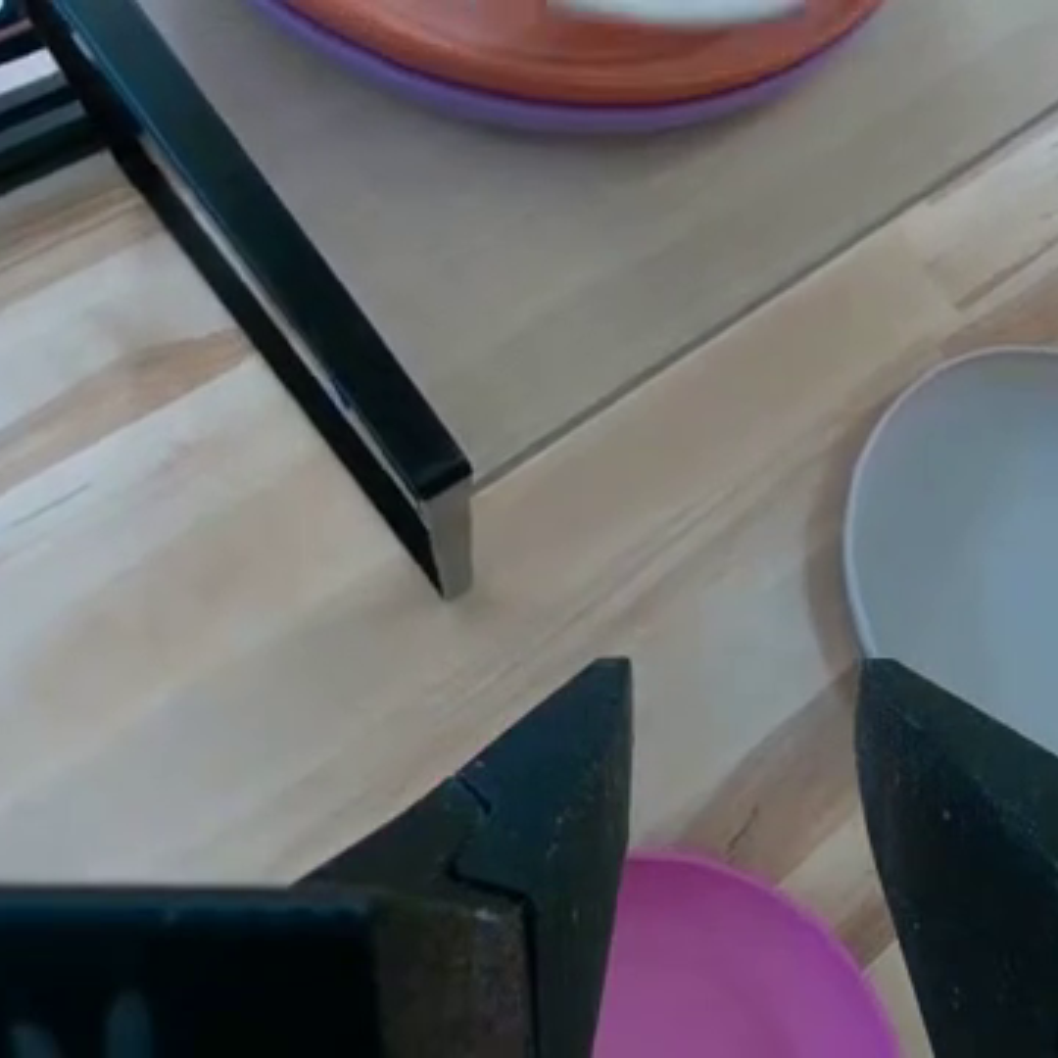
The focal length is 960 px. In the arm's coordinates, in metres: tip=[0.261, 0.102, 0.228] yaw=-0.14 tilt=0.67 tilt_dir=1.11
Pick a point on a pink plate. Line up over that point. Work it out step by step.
Pink plate: pixel (736, 956)
Going straight down, the gripper lands at: (537, 776)
Error right in the picture ≈ 0.070 m
Error up in the picture ≈ -0.061 m
Picture right, in the arm's axes = (cos(yaw), sin(yaw)) = (cos(-0.14), sin(-0.14)) = (0.990, -0.140)
Picture up, in the arm's axes = (-sin(yaw), cos(yaw)) = (0.140, 0.990)
Move = error right × picture right + error up × picture up = 0.070 × (0.990, -0.140) + (-0.061) × (0.140, 0.990) = (0.061, -0.070) m
Goal = tip + move = (0.261, 0.102) + (0.061, -0.070) = (0.322, 0.032) m
Length of the move = √(0.061² + (-0.070)²) = 0.093 m
Lined up before the move (within 0.02 m)? 0.093 ≥ 0.02, so no
